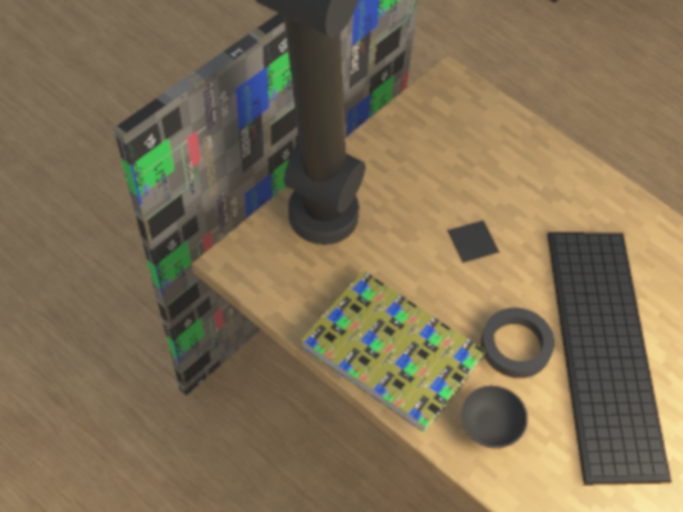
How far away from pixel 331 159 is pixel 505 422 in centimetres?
46.0

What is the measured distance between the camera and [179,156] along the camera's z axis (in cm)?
150.0

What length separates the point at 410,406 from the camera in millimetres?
1392

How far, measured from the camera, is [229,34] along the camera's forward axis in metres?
2.652

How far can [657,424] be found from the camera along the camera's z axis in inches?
55.06

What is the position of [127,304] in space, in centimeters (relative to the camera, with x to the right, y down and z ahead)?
(-47.0, 10.7, 219.8)

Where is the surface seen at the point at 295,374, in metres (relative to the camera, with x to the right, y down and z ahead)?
(-0.100, 0.257, 2.118)

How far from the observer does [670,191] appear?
7.974 feet

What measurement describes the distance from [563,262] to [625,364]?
19.9 cm

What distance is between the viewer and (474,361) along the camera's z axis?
1.434 m

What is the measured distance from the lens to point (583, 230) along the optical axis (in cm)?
160.0

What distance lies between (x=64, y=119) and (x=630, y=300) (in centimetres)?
154.0

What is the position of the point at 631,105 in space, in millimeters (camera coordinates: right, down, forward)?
(785, -408, 2582)

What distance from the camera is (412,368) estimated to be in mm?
1425

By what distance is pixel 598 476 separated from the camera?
1351 millimetres

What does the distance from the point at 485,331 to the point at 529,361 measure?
8.2 cm

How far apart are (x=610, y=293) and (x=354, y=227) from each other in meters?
0.424
